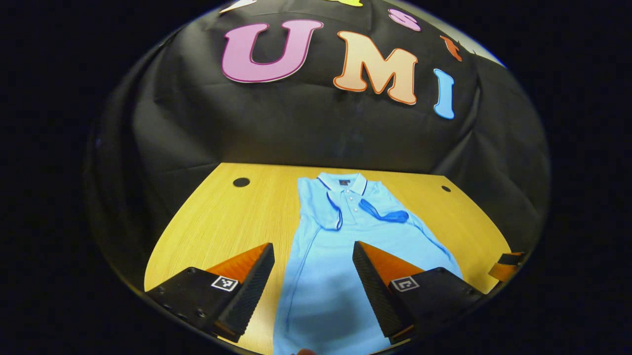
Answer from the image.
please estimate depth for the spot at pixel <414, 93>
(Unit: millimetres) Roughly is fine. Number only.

407

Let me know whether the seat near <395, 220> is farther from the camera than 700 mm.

seat not found

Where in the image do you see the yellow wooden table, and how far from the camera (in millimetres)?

<222, 222>, 288 mm

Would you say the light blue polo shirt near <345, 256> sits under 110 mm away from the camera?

no

